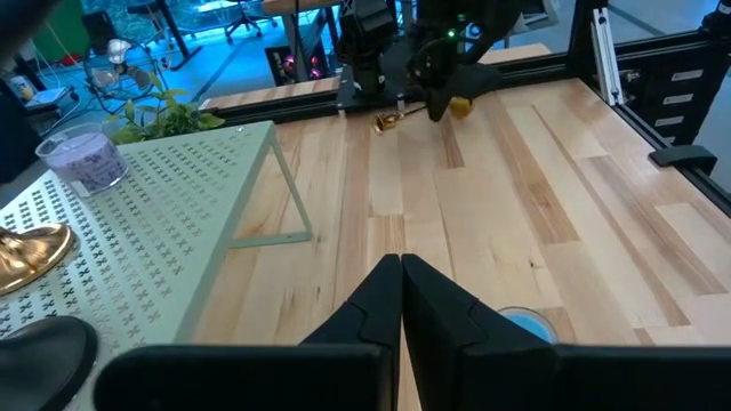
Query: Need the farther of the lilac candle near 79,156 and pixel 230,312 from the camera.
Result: pixel 230,312
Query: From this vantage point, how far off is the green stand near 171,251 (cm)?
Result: roughly 24.4 centimetres
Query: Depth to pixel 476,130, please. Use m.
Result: roughly 0.581 metres
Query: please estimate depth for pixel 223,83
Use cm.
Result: roughly 316.6 centimetres
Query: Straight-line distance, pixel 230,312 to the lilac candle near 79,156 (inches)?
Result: roughly 8.0 inches
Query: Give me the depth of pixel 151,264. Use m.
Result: roughly 0.238 metres
